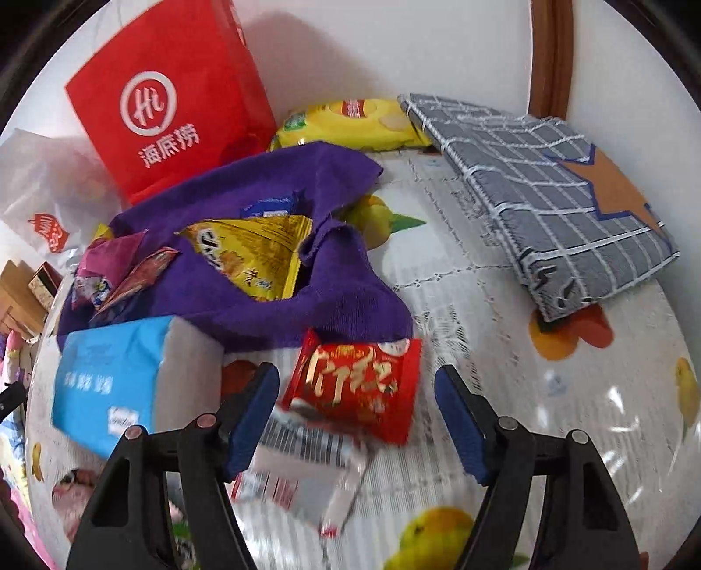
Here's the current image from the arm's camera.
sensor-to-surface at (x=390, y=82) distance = 30.4 centimeters
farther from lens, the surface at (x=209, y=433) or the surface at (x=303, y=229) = the surface at (x=303, y=229)
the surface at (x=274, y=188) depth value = 25.3 centimeters
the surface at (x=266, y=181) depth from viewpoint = 26.0 centimeters
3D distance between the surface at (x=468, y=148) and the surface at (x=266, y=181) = 20.4 centimeters
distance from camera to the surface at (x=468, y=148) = 19.0 centimeters
